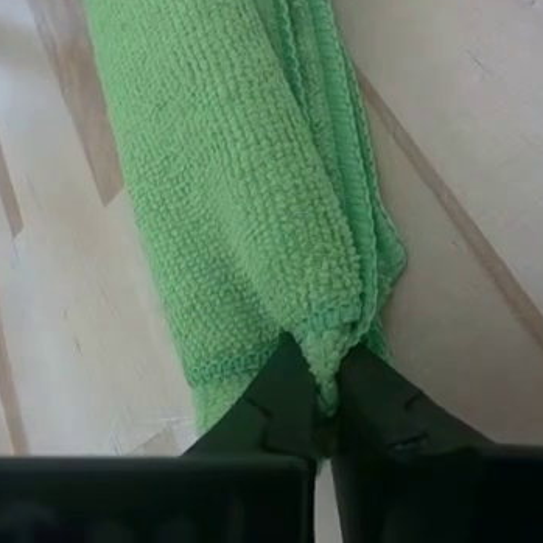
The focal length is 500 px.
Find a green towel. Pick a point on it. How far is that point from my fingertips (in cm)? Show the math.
Where the fingertips would meet: at (305, 351), depth ~ 10.9 cm
Green towel: at (274, 248), depth ~ 10.3 cm
Forward = object depth - fingertip depth = 10.3 - 10.9 = -0.6 cm
Right of the fingertips ~ -0.7 cm
Down from the fingertips ~ -2.2 cm
Distance = sqrt(forward**2 + right**2 + down**2) = sqrt((-0.6)**2 + (-0.7)**2 + (-2.2)**2) = 2.4 cm
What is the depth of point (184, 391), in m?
0.14
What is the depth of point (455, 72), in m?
0.10
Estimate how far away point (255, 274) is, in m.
0.11
